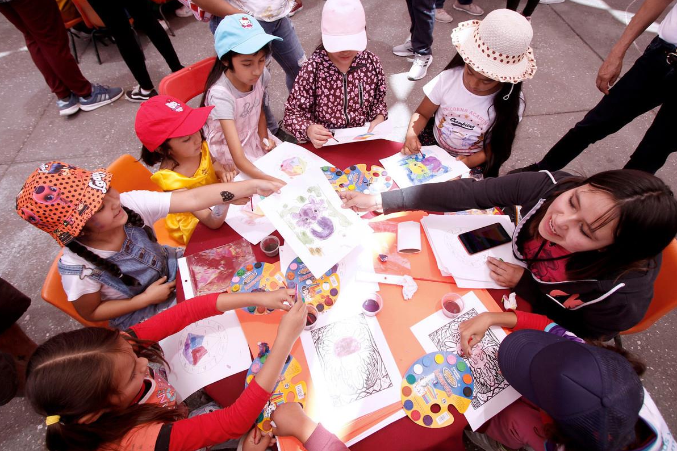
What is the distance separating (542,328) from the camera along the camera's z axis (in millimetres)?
1221

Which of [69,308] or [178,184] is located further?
[178,184]

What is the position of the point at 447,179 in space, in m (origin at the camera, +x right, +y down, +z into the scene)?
(0.54, -0.23, 1.72)

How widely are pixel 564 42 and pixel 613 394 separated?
4.38m

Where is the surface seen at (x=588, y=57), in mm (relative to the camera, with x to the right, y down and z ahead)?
(2742, -1845, 3758)

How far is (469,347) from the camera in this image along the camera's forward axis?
117 centimetres

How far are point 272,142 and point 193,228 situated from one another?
32.5 inches

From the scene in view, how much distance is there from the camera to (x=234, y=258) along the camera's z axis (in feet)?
4.85

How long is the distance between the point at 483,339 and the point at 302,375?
636 millimetres

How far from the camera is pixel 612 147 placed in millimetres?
3007

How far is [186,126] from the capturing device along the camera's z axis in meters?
1.65

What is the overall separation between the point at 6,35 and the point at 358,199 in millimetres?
5465

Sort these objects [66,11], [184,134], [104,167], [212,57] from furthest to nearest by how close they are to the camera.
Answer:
[66,11] → [104,167] → [212,57] → [184,134]

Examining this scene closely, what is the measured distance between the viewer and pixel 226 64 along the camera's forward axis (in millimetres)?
1884

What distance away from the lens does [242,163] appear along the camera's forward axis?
1.85 meters

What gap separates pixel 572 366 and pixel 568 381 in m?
0.04

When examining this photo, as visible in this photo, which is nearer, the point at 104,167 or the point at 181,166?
the point at 181,166

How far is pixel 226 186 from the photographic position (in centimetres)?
163

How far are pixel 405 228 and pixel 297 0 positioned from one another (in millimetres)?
4144

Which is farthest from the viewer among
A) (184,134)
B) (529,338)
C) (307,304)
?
(184,134)

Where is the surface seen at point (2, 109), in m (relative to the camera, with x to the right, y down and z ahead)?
(-3.34, -1.16, 3.57)

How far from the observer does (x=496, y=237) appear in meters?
1.47

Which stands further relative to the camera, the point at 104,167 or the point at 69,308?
the point at 104,167
